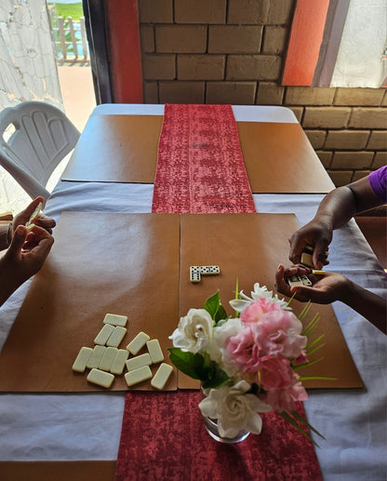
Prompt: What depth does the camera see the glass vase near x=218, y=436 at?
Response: The glass vase near x=218, y=436 sits about 33.5 in away.

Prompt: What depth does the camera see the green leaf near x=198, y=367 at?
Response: The green leaf near x=198, y=367 sits about 30.1 in away.

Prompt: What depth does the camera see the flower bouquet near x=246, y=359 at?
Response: The flower bouquet near x=246, y=359 sits about 26.9 in away.

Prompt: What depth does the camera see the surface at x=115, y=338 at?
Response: The surface at x=115, y=338 sits about 39.2 in away.

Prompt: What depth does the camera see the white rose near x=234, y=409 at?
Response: The white rose near x=234, y=409 sits about 27.6 in away.

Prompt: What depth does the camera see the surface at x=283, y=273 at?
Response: The surface at x=283, y=273 sits about 41.8 in away.

